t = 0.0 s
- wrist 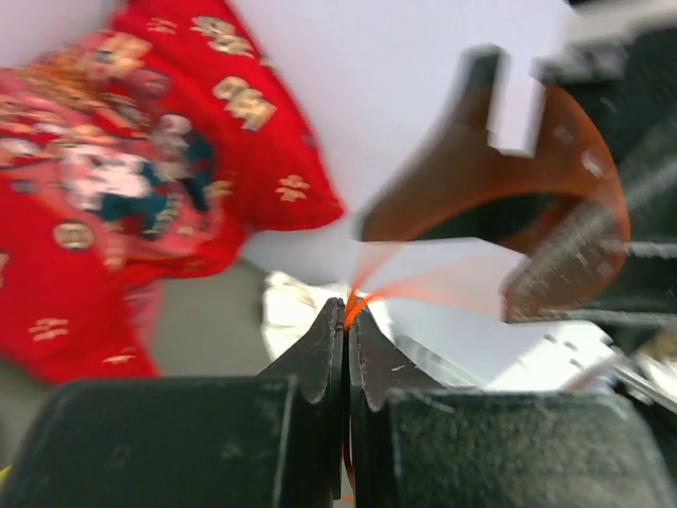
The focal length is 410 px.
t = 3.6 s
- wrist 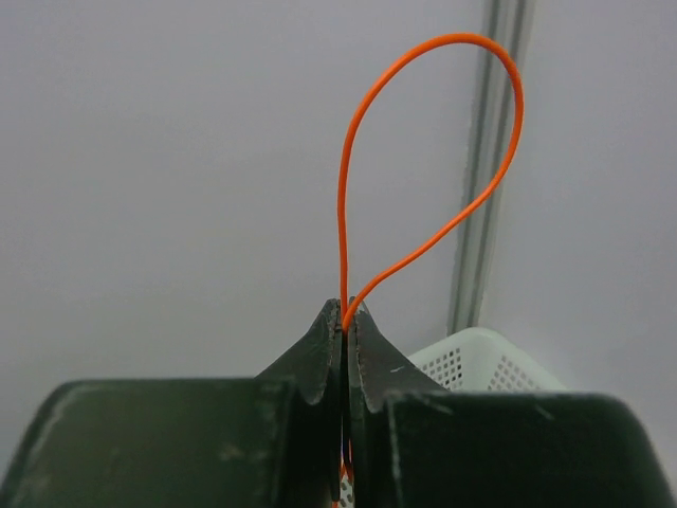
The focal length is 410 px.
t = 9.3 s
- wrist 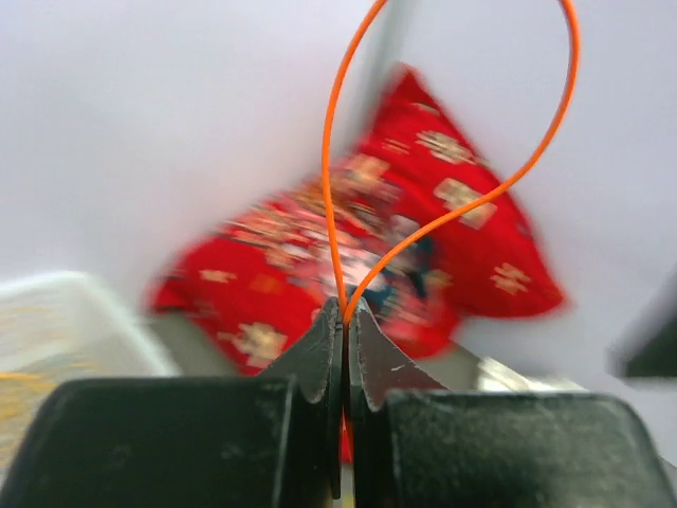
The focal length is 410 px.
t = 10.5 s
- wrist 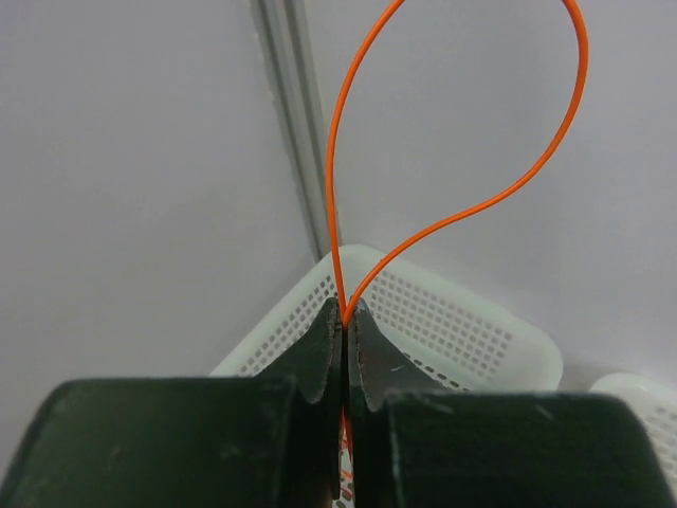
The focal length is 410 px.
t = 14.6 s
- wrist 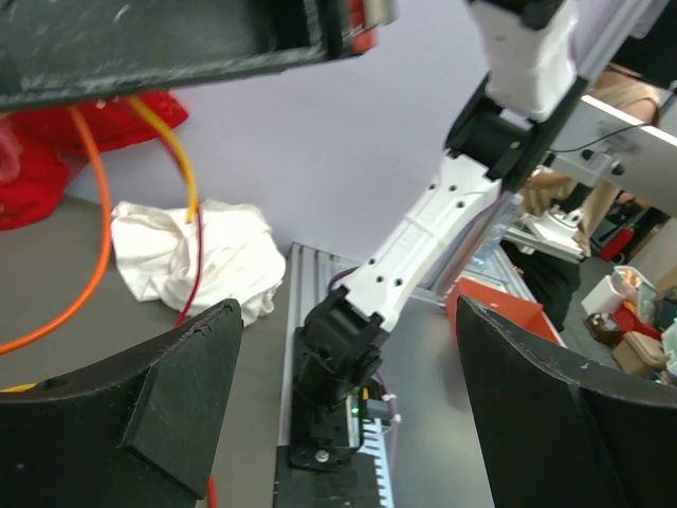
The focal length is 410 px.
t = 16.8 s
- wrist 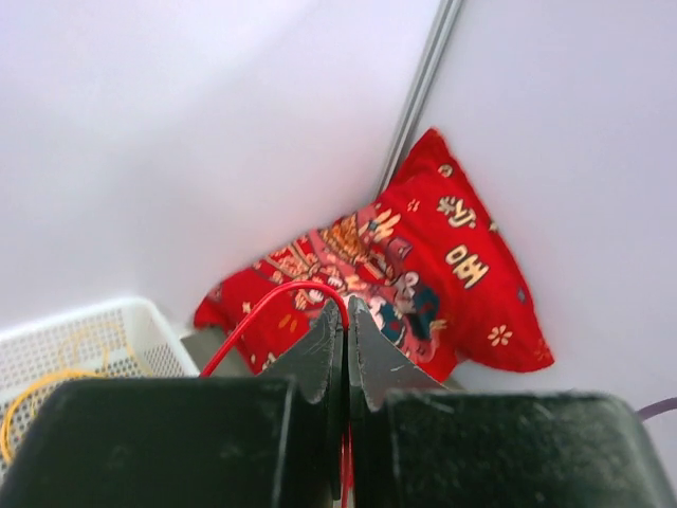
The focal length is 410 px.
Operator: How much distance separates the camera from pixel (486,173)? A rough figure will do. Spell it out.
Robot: Eighty centimetres.
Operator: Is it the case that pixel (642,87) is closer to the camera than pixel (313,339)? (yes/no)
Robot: No.
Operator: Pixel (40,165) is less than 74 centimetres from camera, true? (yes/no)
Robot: Yes.
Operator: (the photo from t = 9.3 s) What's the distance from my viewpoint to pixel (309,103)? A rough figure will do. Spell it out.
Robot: Seventy-four centimetres.
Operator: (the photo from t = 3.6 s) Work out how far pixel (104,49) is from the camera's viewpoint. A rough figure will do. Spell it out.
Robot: Twenty-six centimetres.
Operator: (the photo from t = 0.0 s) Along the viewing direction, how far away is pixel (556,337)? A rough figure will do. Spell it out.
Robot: Forty-seven centimetres.
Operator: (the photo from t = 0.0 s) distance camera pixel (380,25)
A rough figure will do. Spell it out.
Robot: Sixty-one centimetres.
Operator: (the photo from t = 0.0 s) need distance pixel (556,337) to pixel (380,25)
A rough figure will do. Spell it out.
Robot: Fifty centimetres.
